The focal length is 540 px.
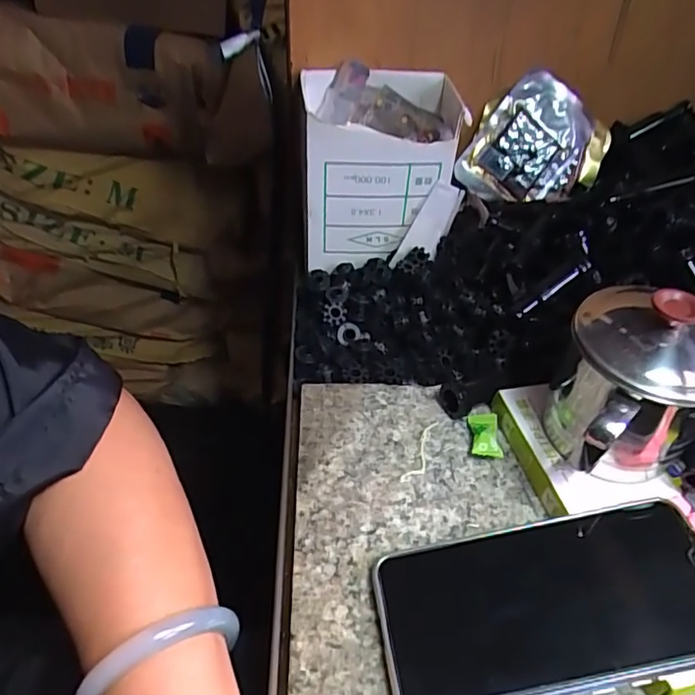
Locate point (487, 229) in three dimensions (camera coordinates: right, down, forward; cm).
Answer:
(11.5, -9.8, 45.0)

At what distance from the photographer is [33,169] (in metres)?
0.959

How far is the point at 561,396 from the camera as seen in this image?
32.9 cm

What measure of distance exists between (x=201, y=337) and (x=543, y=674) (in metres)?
1.125

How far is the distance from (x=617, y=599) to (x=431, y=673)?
0.301 feet

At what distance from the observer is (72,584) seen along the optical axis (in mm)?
238

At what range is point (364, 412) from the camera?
0.364 metres

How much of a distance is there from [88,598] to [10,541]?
0.226 ft

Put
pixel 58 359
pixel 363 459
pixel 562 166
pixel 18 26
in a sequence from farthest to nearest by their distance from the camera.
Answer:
pixel 18 26 > pixel 562 166 > pixel 363 459 > pixel 58 359

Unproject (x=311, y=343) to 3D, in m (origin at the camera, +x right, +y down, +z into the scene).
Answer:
(-0.027, -0.003, 0.410)

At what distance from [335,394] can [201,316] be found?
0.904 m

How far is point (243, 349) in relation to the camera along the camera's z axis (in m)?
1.324

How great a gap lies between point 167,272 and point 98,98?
344 millimetres

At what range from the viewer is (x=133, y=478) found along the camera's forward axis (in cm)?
26.4

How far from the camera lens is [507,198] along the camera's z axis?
492 mm

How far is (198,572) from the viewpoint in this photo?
0.262 m

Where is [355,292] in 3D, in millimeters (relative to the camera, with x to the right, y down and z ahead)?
(6, -45, 446)

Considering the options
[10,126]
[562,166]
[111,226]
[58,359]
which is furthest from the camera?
[111,226]

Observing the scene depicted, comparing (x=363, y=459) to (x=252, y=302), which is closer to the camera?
(x=363, y=459)

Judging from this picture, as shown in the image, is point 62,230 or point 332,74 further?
point 62,230

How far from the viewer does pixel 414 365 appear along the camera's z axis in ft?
1.338

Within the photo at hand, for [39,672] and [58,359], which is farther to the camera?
[39,672]

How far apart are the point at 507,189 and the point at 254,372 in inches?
38.51
